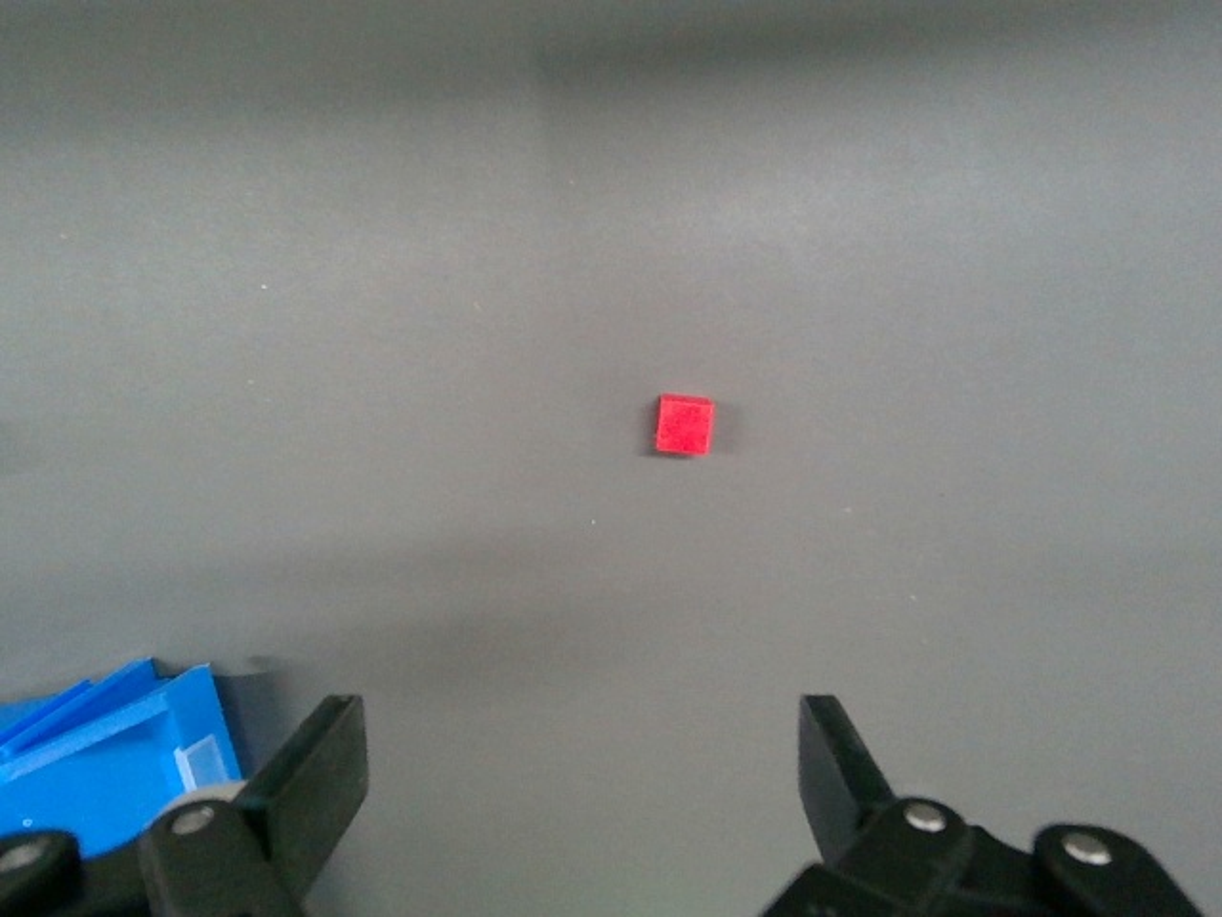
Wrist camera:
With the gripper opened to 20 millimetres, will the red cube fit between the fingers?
No.
